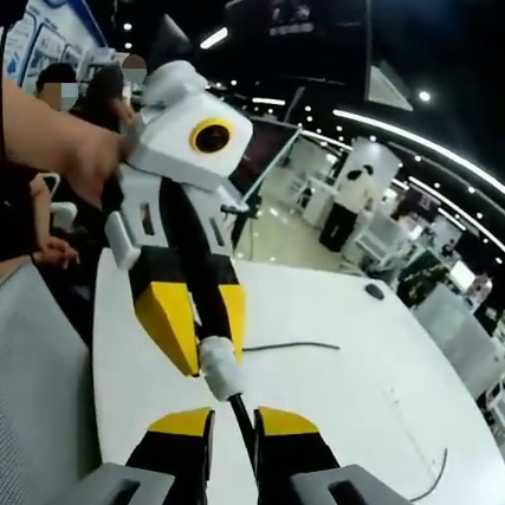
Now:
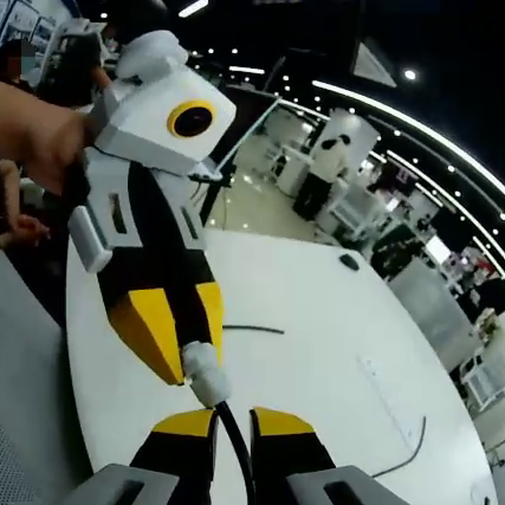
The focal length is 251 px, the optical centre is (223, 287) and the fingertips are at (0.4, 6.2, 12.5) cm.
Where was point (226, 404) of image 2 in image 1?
[240, 398]
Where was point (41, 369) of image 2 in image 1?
[65, 384]
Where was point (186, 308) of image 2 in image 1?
[207, 305]
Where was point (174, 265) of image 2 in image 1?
[198, 265]
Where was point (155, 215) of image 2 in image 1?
[182, 221]
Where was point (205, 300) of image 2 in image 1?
[227, 300]
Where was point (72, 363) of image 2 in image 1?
[96, 380]
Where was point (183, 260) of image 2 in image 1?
[208, 262]
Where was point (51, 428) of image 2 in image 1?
[70, 441]
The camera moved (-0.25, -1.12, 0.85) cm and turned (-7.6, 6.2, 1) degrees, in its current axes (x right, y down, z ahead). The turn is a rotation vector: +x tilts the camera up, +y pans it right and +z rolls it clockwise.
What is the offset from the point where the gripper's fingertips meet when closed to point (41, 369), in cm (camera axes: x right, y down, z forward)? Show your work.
Match in image 1: (65, 384)
Lens distortion: too large to triangulate
Depth ≈ 23.5 cm
Right of the camera ≈ -22.2 cm
Down from the camera ≈ 10.0 cm
From the fingertips = (right, down, depth) − fingertips = (-22.2, 10.0, 23.5) − (0.4, 6.2, 12.5) = (-22.6, 3.8, 11.0) cm
Between the fingers? no
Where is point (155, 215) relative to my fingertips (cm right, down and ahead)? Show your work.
Match in image 1: (182, 221)
Lens distortion: too large to triangulate
Depth ≈ 14.1 cm
Right of the camera ≈ -4.1 cm
Down from the camera ≈ -4.3 cm
From the fingertips = (right, down, depth) − fingertips = (-4.1, -4.3, 14.1) − (0.4, 6.2, 12.5) = (-4.5, -10.5, 1.6) cm
Between the fingers? no
